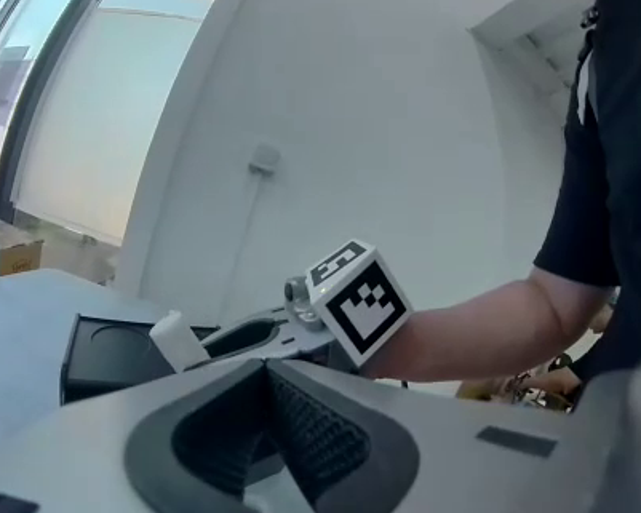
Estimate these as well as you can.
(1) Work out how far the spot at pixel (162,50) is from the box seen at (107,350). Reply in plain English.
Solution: Estimated: 138.1 centimeters.
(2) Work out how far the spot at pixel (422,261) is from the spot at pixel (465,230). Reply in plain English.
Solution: Estimated: 28.1 centimeters.
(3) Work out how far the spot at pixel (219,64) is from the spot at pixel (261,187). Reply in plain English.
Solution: Estimated: 46.8 centimeters.
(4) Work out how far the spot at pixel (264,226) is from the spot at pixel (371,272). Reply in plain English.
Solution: Estimated: 64.1 centimeters.
